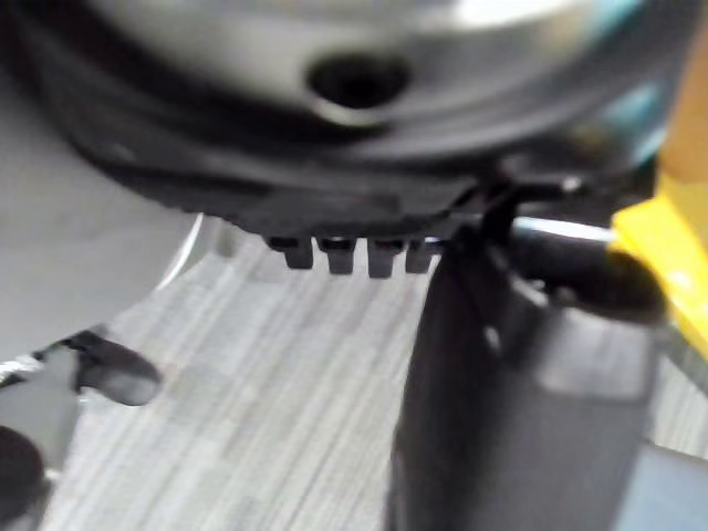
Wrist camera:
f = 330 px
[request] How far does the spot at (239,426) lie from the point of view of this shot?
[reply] 0.594 m.
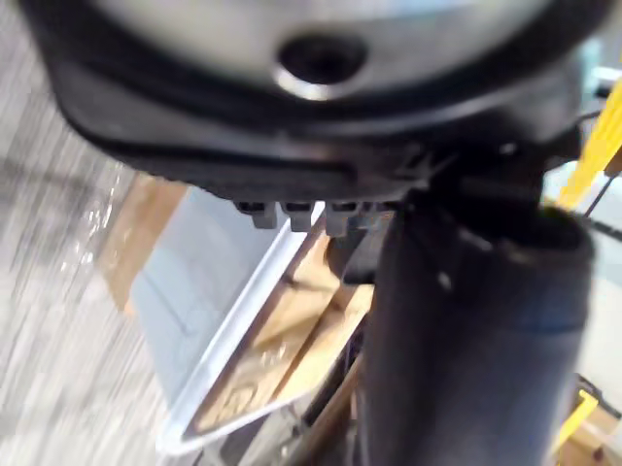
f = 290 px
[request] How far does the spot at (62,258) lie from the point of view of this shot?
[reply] 0.706 m.
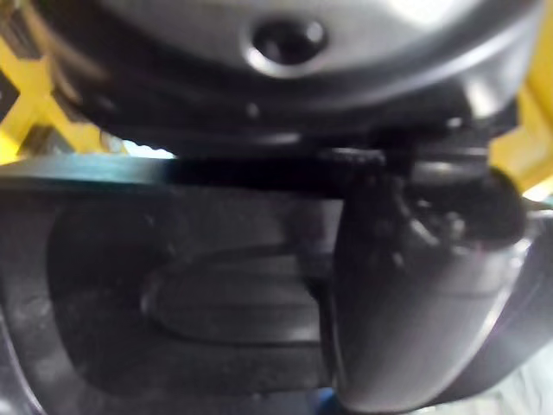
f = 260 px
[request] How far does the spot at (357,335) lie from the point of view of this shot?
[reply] 0.073 m.
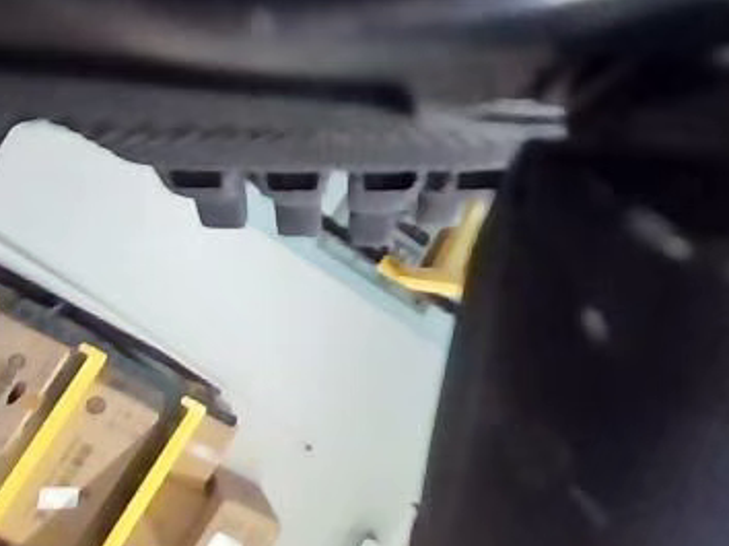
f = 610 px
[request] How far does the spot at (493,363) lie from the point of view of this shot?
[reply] 0.058 m.
